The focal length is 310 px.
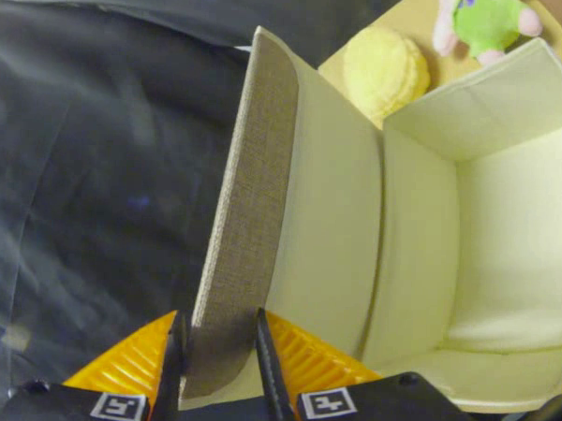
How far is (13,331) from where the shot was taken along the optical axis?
46.1 cm

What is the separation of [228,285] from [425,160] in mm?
275

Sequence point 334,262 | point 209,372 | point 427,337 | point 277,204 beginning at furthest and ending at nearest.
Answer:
point 427,337 → point 334,262 → point 277,204 → point 209,372

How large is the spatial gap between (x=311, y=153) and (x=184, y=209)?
0.535 m

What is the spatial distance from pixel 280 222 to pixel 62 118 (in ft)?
2.207

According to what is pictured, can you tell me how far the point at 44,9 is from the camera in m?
0.490

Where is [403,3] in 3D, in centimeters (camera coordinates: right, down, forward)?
(29.4, -49.1, 47.3)

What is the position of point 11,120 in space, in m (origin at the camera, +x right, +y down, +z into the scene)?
(-0.620, -0.241, 0.484)

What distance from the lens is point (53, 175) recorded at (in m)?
0.538

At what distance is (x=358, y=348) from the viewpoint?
8.71 inches

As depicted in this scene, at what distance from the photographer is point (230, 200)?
13.7cm

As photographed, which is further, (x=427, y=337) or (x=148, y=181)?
(x=148, y=181)

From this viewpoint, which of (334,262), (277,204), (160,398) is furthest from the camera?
(334,262)

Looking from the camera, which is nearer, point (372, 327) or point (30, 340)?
point (372, 327)

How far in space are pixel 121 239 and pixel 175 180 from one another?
0.656ft

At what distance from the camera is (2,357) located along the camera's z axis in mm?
431

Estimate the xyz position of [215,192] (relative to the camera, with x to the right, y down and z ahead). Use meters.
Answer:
(-0.151, -0.049, 0.707)

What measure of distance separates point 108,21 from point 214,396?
0.944 metres

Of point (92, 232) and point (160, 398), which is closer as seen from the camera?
point (160, 398)

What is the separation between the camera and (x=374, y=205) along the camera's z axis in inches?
9.63

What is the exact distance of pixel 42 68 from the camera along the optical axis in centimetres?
51.4

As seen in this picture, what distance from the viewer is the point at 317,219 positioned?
0.626 ft

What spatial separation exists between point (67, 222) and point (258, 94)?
60.6 cm
